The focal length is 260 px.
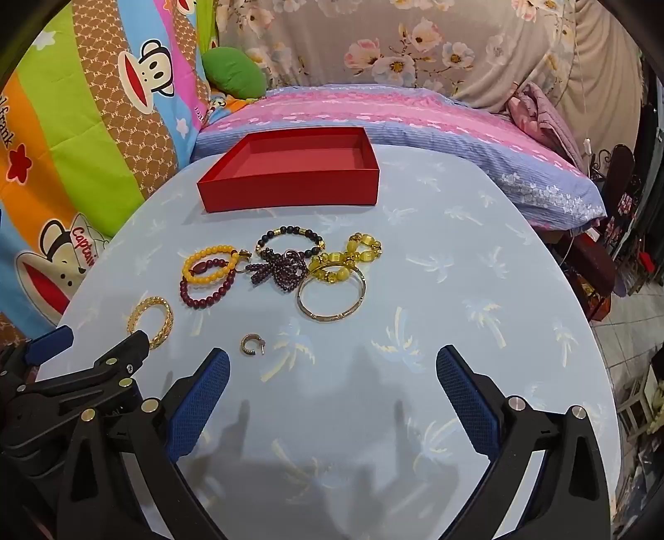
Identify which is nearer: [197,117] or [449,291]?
[449,291]

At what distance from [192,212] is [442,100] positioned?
1.202 meters

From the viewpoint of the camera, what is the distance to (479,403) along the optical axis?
2.78 inches

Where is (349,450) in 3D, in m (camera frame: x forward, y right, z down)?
(0.138, 0.010, 0.109)

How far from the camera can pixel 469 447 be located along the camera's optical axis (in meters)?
0.130

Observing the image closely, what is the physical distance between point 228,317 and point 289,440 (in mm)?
117

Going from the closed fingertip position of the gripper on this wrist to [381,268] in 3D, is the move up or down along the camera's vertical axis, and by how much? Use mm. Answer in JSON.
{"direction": "up", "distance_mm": 47}

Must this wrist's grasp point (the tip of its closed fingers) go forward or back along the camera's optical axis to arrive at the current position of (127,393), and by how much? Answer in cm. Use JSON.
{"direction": "back", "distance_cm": 5.6}

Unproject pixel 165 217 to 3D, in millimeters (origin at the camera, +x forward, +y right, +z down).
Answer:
(334, -264, -98)

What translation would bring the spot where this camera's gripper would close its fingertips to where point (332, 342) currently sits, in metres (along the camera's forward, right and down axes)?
(0.065, -0.002, 0.012)

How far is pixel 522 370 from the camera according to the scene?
0.163m

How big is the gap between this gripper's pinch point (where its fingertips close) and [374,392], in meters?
0.062

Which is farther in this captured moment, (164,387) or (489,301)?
(489,301)

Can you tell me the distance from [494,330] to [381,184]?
263 millimetres

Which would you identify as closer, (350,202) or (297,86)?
(350,202)

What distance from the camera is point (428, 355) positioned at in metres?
0.183

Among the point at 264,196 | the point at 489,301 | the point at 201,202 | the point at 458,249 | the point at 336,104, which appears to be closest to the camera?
the point at 489,301

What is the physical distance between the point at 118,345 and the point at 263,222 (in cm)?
23.1

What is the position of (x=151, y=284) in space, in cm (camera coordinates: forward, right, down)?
(24.0, -20.6, 0.5)

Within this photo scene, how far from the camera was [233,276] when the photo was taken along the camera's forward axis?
240 millimetres

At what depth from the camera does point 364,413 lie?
0.156m

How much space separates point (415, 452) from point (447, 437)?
2.5cm

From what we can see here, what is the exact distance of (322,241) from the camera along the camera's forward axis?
268mm

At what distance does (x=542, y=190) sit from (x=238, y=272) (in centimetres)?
71.7

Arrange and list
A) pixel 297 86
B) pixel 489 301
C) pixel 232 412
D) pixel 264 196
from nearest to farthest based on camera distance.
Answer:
pixel 232 412
pixel 489 301
pixel 264 196
pixel 297 86

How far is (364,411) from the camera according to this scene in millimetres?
157

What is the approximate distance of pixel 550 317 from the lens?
7.64 inches
